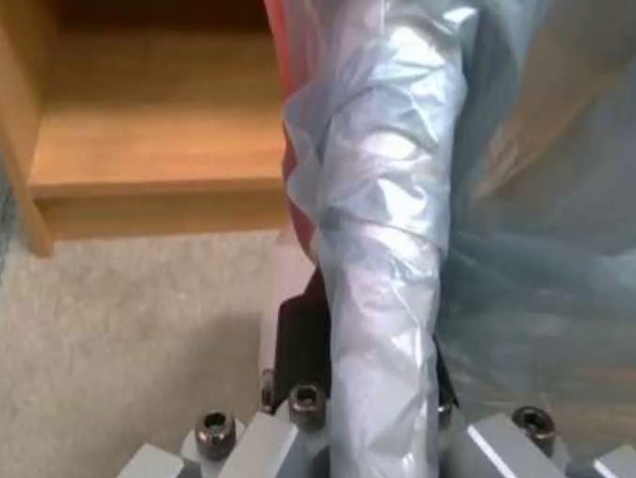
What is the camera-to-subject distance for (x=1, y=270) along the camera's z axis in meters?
0.42

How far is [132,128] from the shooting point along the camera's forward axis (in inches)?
17.57

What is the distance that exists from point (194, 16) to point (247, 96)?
13.0cm

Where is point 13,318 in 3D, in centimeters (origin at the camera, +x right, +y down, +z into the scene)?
(-27.2, 5.3, 39.6)

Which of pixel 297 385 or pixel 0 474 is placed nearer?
pixel 297 385

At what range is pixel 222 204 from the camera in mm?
459

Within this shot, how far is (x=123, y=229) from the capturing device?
0.45m

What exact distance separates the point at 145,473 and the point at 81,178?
37.6 centimetres

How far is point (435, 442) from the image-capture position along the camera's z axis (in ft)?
0.31

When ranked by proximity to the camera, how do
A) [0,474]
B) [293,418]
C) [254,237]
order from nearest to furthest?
[293,418], [0,474], [254,237]

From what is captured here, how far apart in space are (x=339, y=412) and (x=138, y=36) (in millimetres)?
519

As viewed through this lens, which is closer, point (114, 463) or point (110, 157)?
point (114, 463)

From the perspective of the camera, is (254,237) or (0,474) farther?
(254,237)

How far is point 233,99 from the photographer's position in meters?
0.49

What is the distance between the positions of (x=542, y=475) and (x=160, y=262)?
421 mm

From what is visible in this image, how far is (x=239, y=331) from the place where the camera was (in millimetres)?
426

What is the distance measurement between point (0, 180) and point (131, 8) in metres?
0.21

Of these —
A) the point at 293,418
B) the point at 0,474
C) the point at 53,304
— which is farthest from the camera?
the point at 53,304

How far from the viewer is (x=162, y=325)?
1.363 ft

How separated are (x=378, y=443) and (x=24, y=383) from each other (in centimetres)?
38.6

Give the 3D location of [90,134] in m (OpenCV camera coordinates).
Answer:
(-0.215, -0.074, 0.432)

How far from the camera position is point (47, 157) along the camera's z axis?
1.336 ft

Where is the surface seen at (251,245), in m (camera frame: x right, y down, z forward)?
(-0.070, 0.006, 0.478)
